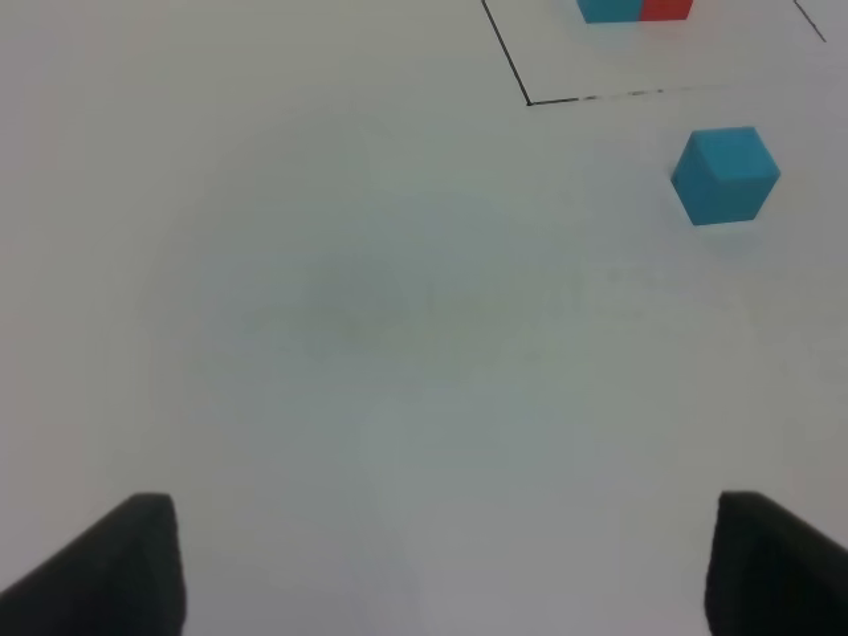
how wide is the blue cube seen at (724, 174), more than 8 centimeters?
nope

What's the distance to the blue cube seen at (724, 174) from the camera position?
44.4 centimeters from the camera.

